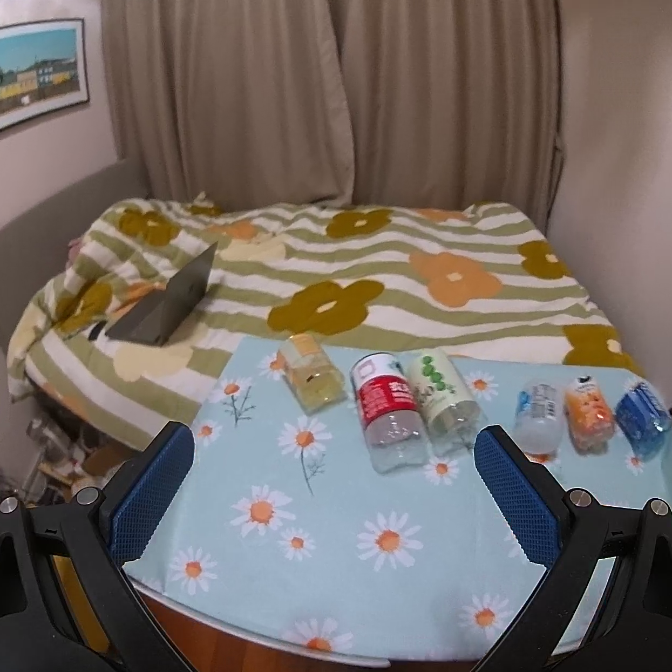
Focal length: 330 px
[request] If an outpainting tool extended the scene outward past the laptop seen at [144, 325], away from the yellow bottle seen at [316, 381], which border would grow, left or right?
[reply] Left
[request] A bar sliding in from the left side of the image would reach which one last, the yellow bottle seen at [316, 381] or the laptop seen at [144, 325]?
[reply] The yellow bottle
